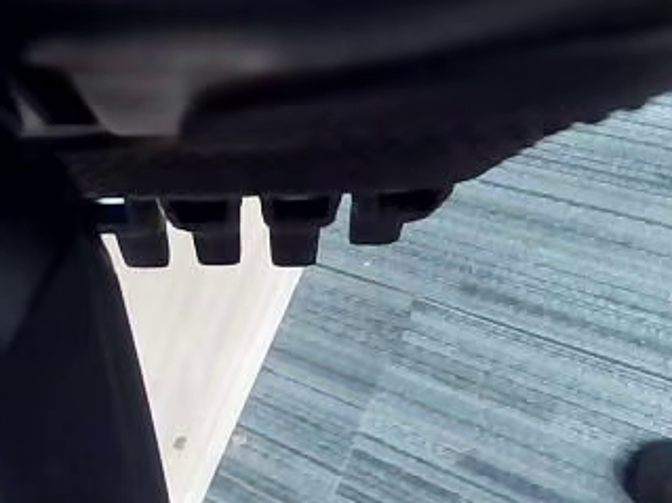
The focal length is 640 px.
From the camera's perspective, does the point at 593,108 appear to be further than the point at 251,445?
No

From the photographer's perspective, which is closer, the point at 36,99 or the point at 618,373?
the point at 36,99

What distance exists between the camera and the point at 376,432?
23.29 inches

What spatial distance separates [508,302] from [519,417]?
10.3 centimetres

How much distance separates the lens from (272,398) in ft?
2.03

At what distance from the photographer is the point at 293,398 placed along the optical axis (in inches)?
24.27

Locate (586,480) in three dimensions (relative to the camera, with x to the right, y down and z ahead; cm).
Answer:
(20.5, 19.1, 54.7)

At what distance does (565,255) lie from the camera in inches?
23.88

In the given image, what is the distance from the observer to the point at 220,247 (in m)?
0.12

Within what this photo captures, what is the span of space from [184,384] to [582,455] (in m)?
0.35

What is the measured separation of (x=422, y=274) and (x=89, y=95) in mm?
583

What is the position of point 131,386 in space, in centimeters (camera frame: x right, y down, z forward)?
(-2.3, 1.5, 6.9)

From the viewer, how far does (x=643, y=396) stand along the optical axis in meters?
0.56

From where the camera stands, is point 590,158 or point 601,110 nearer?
point 601,110

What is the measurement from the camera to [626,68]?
0.205 ft

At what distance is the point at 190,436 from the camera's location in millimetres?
566

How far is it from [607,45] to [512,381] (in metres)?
0.56

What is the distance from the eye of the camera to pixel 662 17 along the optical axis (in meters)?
0.06

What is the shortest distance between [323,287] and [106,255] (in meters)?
0.58

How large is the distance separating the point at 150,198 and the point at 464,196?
1.903 ft

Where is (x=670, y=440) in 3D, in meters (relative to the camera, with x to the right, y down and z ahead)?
(0.264, 0.154, 0.544)
